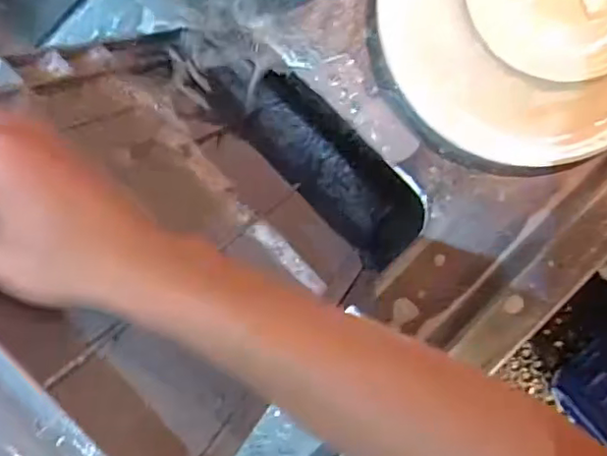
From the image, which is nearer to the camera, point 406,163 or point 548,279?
point 548,279

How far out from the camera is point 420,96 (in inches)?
18.28

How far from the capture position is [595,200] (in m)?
0.417

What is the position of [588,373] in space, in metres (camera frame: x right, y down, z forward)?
(0.553, 0.282, 1.178)

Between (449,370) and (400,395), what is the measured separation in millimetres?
28

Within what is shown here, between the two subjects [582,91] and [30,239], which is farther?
[582,91]

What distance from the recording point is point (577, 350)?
1.233 meters

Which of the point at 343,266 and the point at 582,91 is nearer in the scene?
the point at 582,91

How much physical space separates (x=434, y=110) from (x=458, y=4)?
7.9cm

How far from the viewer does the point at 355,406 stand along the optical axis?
312 millimetres

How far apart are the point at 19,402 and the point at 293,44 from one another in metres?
0.311

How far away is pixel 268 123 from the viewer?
0.648m

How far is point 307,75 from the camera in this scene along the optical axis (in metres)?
0.480

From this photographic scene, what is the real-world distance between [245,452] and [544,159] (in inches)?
13.29

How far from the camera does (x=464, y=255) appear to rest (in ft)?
1.556

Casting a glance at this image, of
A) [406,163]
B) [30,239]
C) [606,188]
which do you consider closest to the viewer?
[30,239]

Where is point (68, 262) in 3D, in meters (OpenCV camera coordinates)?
(-0.112, 0.016, 0.304)

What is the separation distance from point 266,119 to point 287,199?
0.108 meters

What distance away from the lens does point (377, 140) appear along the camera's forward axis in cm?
47.8

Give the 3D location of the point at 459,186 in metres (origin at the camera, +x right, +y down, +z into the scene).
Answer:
(0.121, -0.033, 0.473)

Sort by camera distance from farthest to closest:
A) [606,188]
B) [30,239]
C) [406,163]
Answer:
[406,163] > [606,188] > [30,239]

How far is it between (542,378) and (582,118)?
3.092ft

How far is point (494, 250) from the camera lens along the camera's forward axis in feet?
1.554
